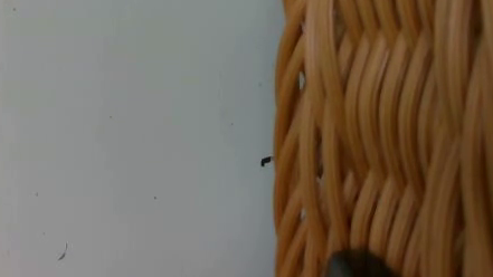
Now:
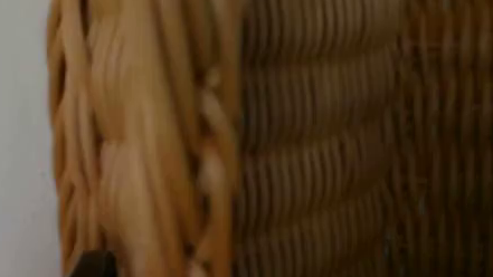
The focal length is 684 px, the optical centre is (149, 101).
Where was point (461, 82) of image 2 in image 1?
out of view
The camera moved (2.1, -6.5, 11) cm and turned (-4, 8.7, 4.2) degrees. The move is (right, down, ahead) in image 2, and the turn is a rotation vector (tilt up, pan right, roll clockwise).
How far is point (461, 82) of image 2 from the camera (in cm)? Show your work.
In image 1: out of view, so can't triangulate
Depth ~ 17.4 cm
